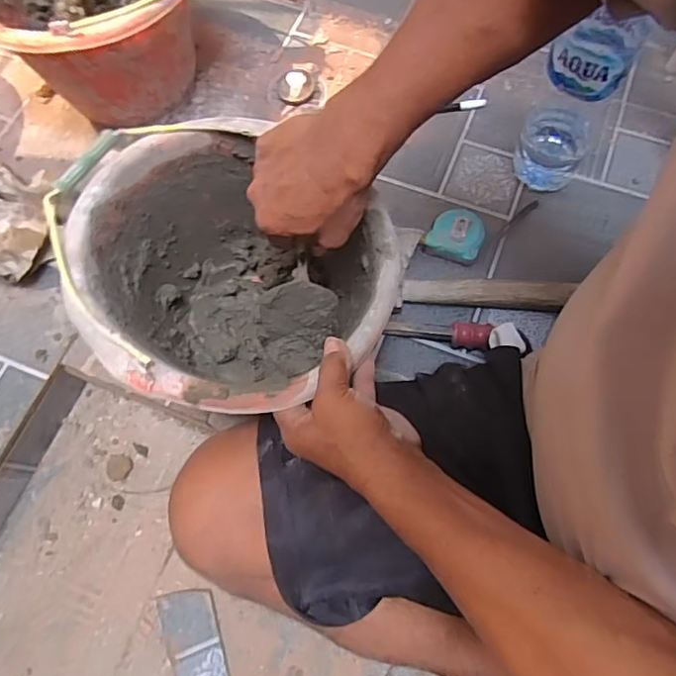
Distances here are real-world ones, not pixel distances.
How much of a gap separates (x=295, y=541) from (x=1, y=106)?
30.09 inches

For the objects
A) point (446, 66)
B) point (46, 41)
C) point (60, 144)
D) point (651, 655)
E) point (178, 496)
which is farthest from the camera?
point (60, 144)

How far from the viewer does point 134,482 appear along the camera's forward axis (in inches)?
28.31

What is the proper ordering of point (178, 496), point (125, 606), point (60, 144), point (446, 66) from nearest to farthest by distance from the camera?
1. point (446, 66)
2. point (178, 496)
3. point (125, 606)
4. point (60, 144)

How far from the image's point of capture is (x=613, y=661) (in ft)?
0.919

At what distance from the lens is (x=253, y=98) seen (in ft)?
2.647

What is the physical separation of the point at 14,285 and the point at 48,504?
0.894 feet

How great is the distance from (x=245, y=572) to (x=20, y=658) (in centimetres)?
35.8

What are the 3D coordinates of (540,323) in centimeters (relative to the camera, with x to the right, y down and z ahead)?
(25.0, -1.9, 67.1)

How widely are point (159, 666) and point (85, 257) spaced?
0.461 meters

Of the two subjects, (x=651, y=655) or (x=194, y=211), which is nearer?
(x=651, y=655)

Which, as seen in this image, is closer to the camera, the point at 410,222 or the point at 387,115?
the point at 387,115

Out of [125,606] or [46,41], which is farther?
[125,606]

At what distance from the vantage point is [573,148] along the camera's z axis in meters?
0.711

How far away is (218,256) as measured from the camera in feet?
2.246

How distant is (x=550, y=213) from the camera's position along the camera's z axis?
0.723 meters

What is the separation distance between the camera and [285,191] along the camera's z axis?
1.463 ft

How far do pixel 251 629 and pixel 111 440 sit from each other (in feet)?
0.951

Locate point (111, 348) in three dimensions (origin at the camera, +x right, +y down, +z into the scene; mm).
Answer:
(-183, 8, 469)

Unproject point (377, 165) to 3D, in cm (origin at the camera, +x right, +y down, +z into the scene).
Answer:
(3.0, -12.9, 41.4)

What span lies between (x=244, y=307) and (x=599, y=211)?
18.92 inches

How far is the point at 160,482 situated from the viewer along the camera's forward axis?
0.719 metres

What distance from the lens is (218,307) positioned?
677mm
